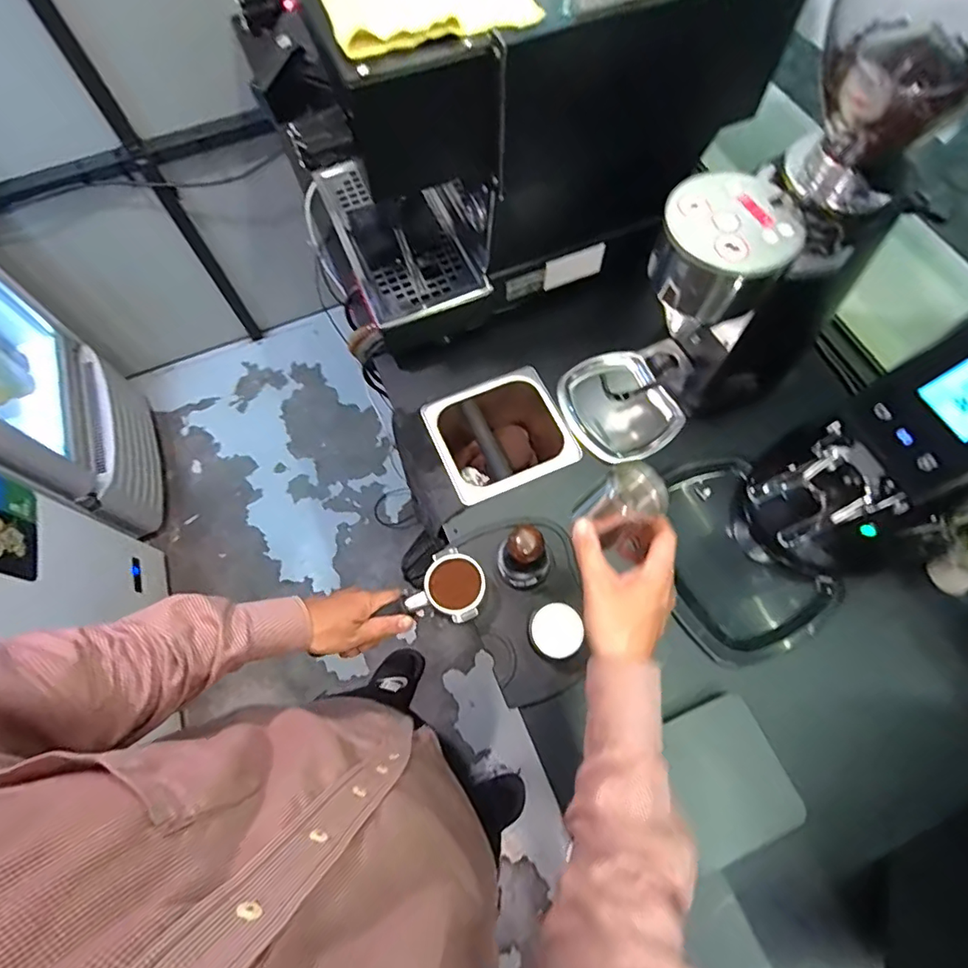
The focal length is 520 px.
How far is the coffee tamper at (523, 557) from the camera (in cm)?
58.7
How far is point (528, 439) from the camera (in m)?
0.704
